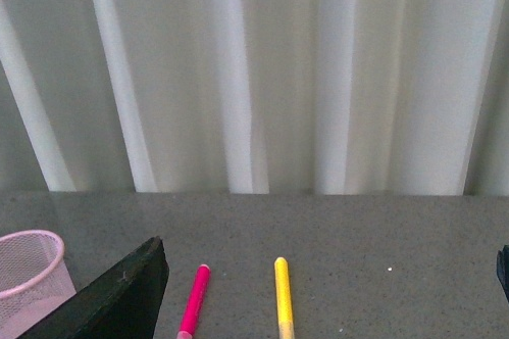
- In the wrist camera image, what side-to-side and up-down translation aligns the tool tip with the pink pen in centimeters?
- 11.7 centimeters left; 28.7 centimeters down
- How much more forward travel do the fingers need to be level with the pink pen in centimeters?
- 20.5 centimeters
